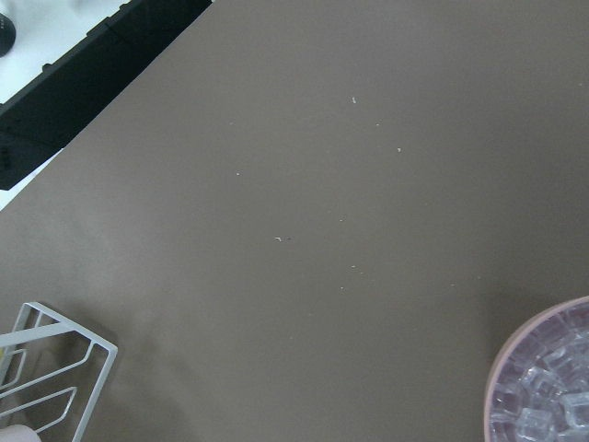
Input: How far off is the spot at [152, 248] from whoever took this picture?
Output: 49.0 cm
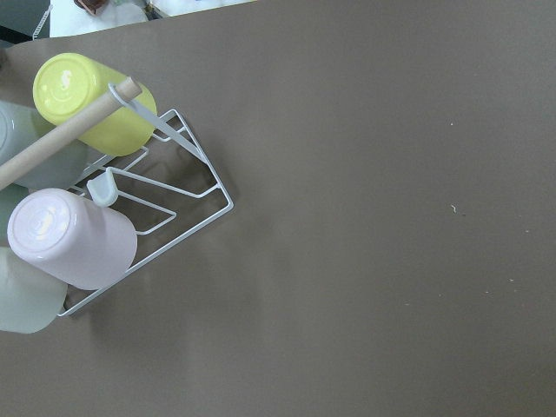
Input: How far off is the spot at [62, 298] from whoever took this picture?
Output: 35.9 cm
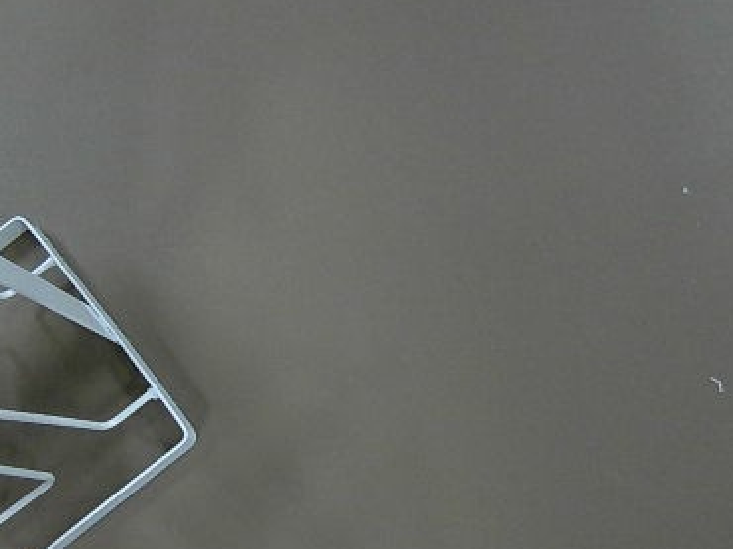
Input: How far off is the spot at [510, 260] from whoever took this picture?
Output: 40.9 cm
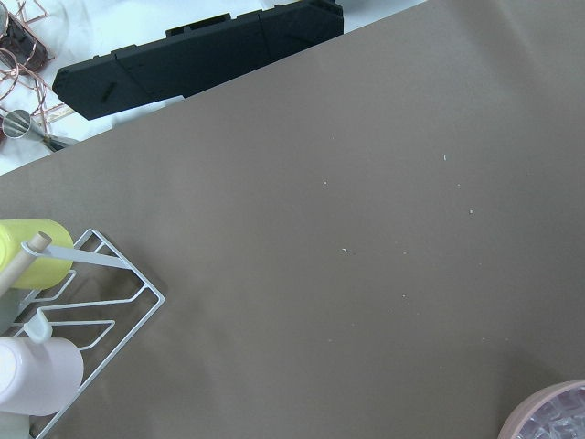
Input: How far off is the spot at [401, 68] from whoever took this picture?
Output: 54.0 cm
